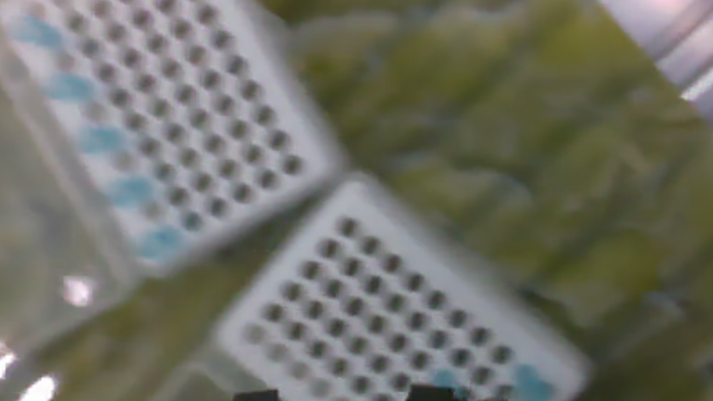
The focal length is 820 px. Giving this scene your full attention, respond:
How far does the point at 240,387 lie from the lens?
0.366m

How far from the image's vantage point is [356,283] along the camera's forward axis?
0.296 m

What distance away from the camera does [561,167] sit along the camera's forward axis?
13.70 inches

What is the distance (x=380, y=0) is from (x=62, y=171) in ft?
0.476

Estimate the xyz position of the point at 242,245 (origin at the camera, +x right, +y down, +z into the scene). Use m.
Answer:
(-0.050, 0.020, 0.359)

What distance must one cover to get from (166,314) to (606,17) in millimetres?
229

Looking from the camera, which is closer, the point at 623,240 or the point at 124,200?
the point at 124,200

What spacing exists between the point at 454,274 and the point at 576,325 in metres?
0.090

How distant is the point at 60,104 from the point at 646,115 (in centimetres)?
23.3

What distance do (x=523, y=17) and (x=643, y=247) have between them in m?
0.111

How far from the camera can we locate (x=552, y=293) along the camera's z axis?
13.96 inches

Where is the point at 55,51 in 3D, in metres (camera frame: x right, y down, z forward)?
(-0.108, -0.053, 0.293)

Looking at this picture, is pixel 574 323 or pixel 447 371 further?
pixel 574 323

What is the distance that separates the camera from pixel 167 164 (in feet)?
0.975

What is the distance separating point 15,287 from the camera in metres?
0.364

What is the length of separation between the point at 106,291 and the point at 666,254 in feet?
0.799

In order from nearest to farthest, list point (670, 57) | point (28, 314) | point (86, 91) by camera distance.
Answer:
point (86, 91) < point (670, 57) < point (28, 314)

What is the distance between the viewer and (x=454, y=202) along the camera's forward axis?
1.154 ft

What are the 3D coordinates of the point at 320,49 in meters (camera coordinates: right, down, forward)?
(-0.015, -0.064, 0.346)

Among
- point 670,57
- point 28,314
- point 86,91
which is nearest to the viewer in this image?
point 86,91

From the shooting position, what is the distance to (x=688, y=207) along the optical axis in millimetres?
348

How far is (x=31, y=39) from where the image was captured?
292mm
